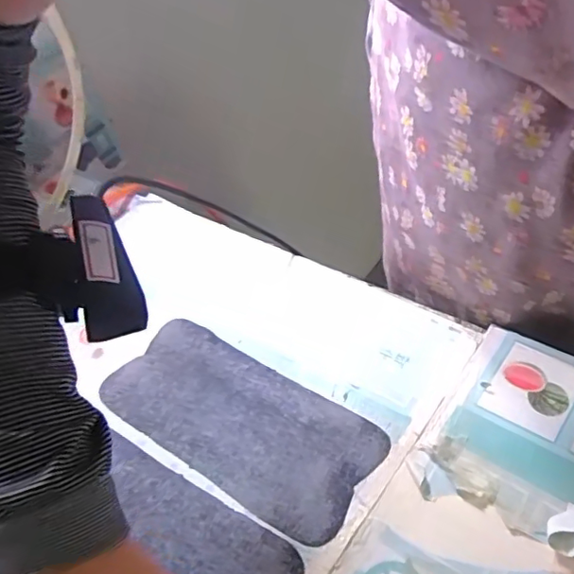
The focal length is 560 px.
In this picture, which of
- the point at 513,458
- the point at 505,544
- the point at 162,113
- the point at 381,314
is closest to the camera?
the point at 505,544

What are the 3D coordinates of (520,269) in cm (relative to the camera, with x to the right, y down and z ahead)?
(16.4, -1.2, 38.0)

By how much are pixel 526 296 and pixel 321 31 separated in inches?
16.80

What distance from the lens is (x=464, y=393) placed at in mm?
400

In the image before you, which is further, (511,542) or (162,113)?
(162,113)

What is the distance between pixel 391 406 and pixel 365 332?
0.247 ft

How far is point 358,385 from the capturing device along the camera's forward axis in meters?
0.421

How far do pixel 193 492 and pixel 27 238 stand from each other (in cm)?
19.7

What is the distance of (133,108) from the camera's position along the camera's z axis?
0.785m

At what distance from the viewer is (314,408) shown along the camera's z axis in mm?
413

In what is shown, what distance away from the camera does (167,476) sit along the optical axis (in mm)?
396

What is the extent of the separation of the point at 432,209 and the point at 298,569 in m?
0.261

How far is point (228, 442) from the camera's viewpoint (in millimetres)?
408

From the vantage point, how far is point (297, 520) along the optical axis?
357mm

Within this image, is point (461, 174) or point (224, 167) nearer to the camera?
point (461, 174)

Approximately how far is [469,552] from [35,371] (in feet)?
0.874

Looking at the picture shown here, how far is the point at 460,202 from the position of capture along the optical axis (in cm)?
37.1

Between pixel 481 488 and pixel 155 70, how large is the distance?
0.676 metres

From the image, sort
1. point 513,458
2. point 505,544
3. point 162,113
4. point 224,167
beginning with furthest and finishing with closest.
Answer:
point 162,113
point 224,167
point 513,458
point 505,544

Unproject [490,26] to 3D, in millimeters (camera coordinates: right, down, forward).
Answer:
(77, -97, 217)

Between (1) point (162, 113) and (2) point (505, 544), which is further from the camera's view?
(1) point (162, 113)

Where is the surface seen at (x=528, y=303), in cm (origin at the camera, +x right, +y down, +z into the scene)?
(18.2, 1.2, 40.6)

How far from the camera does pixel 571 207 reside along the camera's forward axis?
30.8cm
